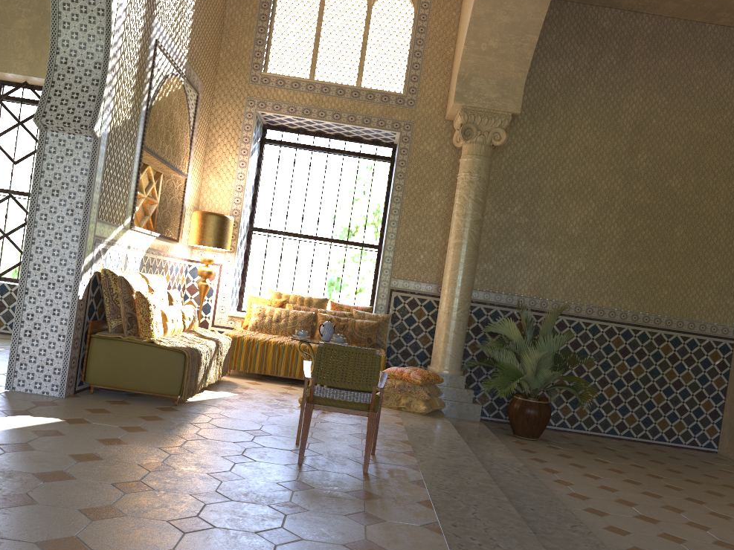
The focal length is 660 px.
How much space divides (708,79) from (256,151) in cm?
904

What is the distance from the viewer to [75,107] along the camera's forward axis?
25.5ft

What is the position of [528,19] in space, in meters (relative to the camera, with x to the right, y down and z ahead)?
(2.68, -4.23, 11.16)

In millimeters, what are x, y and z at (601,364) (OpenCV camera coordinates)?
(4640, 1770, 12881)

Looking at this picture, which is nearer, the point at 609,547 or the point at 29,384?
the point at 609,547

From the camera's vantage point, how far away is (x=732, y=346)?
12.9 metres

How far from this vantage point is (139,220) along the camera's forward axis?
409 inches

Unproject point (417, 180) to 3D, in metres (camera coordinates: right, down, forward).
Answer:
(0.99, -1.84, 12.94)

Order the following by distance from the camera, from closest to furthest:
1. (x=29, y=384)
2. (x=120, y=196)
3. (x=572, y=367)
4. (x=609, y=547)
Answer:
(x=609, y=547) < (x=29, y=384) < (x=120, y=196) < (x=572, y=367)

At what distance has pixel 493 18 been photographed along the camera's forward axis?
11203mm

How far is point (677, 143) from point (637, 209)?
152cm

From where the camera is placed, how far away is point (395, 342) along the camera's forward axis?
12.8 metres

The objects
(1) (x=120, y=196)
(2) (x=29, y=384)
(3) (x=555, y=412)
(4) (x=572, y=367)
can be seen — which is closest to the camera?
(2) (x=29, y=384)

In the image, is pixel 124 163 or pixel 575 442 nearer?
pixel 124 163

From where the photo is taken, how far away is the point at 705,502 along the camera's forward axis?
28.4 ft

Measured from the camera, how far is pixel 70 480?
4.93 m

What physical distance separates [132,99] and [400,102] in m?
5.70

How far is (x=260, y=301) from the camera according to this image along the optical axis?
12.4m

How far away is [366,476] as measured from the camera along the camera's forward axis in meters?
6.22

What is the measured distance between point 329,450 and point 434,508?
72.1 inches

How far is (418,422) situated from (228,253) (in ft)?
17.8

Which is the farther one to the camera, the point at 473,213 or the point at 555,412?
the point at 555,412

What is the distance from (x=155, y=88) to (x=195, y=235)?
9.46 feet
